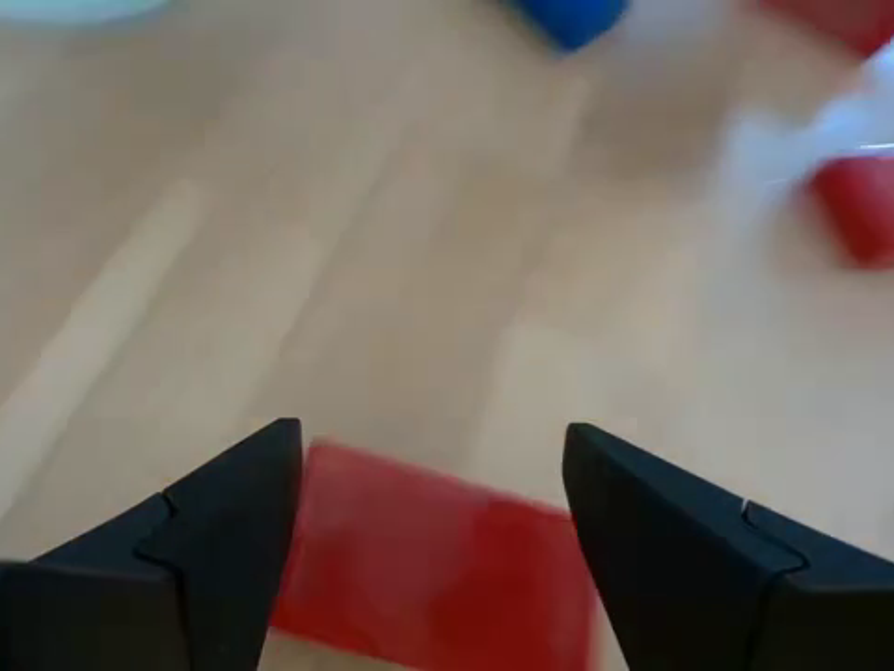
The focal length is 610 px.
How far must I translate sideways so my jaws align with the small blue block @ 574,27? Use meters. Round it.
Right by 0.05 meters.
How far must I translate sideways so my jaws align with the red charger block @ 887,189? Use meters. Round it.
Right by 0.14 meters.
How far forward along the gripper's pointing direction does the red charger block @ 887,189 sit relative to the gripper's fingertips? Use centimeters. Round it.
9 centimeters.
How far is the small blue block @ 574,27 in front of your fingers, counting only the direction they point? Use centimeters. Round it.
12 centimeters.
